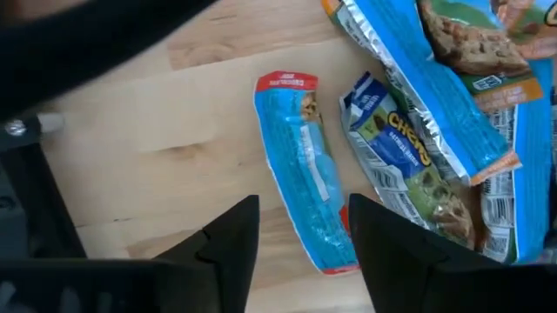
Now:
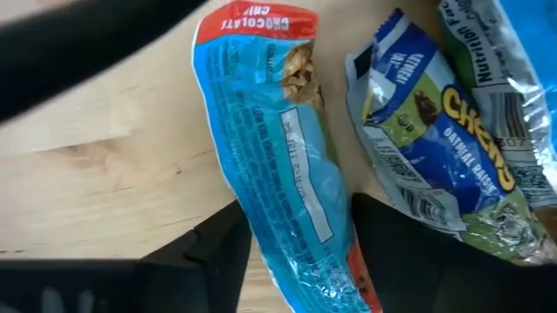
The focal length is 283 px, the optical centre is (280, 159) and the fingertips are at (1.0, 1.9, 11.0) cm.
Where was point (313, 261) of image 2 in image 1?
[319, 212]
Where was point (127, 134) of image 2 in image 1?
[211, 140]
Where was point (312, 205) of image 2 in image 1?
[317, 179]
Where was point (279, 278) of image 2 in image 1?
[299, 227]
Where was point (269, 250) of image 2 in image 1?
[292, 207]
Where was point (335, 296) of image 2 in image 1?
[333, 237]
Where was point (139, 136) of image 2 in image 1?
[218, 141]
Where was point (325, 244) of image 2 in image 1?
[325, 202]
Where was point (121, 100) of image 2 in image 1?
[208, 120]
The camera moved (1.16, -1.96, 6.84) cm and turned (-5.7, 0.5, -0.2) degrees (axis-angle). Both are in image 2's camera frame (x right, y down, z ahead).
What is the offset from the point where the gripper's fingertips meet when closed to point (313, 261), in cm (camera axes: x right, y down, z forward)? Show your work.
Match in image 1: (319, 212)
Lens distortion: small
With the camera's turn undone = (319, 212) rotated by (5.7, -0.5, 0.2) degrees = (316, 183)
Disparity in y = 183 - 261 = -78 px
Pixels from centre = 183 - 159 = 24 px
Depth = (focal length * move down - pixels from centre * move ahead) / disparity = (283 * (-1.96) - 24 * 6.84) / (-78) = (-554.68 - 164.16) / (-78) = -718.84 / (-78) = 9.2 cm
Right of the camera = (x - centre x) * depth / focal length = (313 - 280) * 9.2 / 283 = 1.1 cm
Down from the camera = (y - centre y) * depth / focal length = (261 - 159) * 9.2 / 283 = 3.3 cm
Offset = (right, down, depth) - fingertips = (1.1, 3.3, 9.2) - (1.0, 1.9, 11.0) = (0.1, 1.4, -1.8) cm
Would closing now pinch that exact spot? yes
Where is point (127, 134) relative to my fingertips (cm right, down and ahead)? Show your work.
Match in image 1: (211, 140)
Lens distortion: small
With the camera's turn undone = (211, 140) rotated by (5.7, -0.5, 0.2) degrees = (208, 111)
Disparity in x = 208 - 127 = 81 px
Pixels from centre = 208 - 280 = -72 px
Depth = (focal length * move right - pixels from centre * move ahead) / disparity = (283 * 1.16 - (-72) * 6.84) / 81 = (328.28 - (-492.48)) / 81 = 820.76 / 81 = 10.1 cm
Right of the camera = (x - centre x) * depth / focal length = (127 - 280) * 10.1 / 283 = -5.5 cm
Down from the camera = (y - centre y) * depth / focal length = (134 - 159) * 10.1 / 283 = -0.9 cm
Offset = (right, down, depth) - fingertips = (-5.5, -0.9, 10.1) - (1.0, 1.9, 11.0) = (-6.5, -2.8, -0.9) cm
Would closing now pinch that exact spot? no
